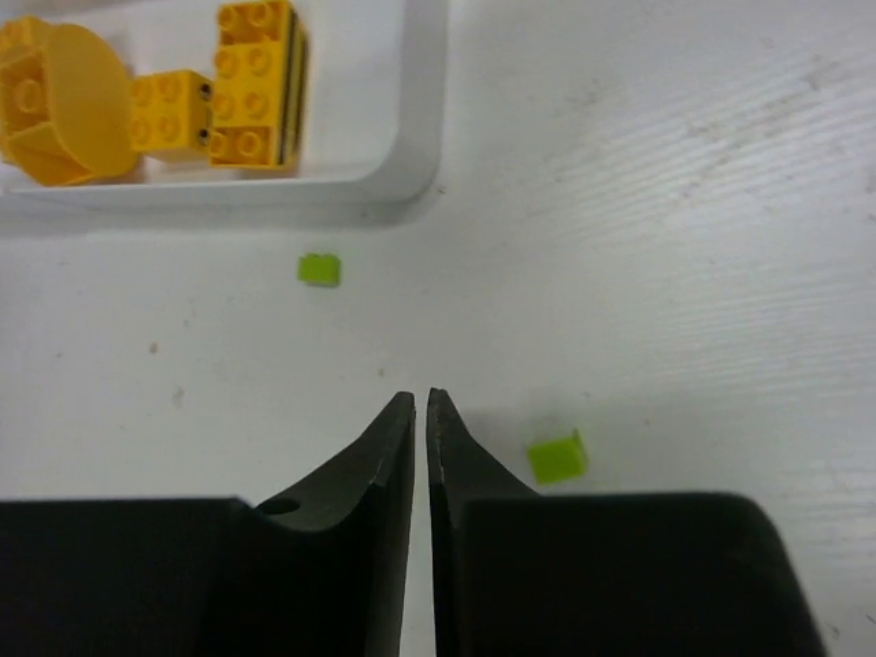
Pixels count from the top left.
Question: Which of the yellow lego at [169, 101] or the small lime green lego at [561, 459] could be slid left, as the camera sees it, without getting any closer to the other? Answer in JSON.
Answer: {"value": "the yellow lego"}

Question: Does the yellow lego at [169, 101] sit sideways between the small lime green lego at [561, 459] and the image's right edge? Answer in JSON.
Answer: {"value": "no"}

